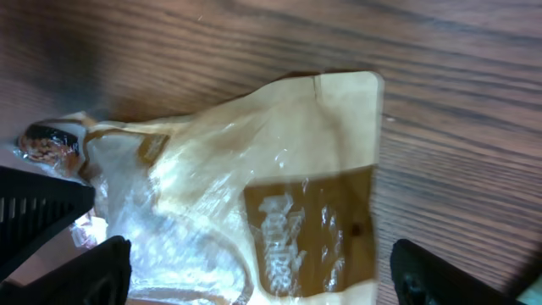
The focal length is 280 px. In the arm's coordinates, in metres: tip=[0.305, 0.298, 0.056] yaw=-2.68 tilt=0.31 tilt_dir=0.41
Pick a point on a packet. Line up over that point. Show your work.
Packet: at (232, 183)
Where the gripper would land: (301, 177)
Gap right in the image ≈ -0.039 m
Gap up in the image ≈ -0.009 m
Image right, in the arm's axes = (cos(yaw), sin(yaw)) = (cos(-2.68), sin(-2.68)) = (-0.895, -0.445)
Image up, in the arm's axes = (-sin(yaw), cos(yaw)) = (0.445, -0.895)
Move = gap right × image right + gap up × image up = -0.039 × (-0.895, -0.445) + (-0.009) × (0.445, -0.895) = (0.031, 0.025) m
Target = tip + move = (0.305, 0.298) + (0.031, 0.025) = (0.336, 0.323) m
Length of the move = √(0.031² + 0.025²) = 0.040 m
Lined up before moving (within 0.02 m)? 0.040 ≥ 0.02, so no
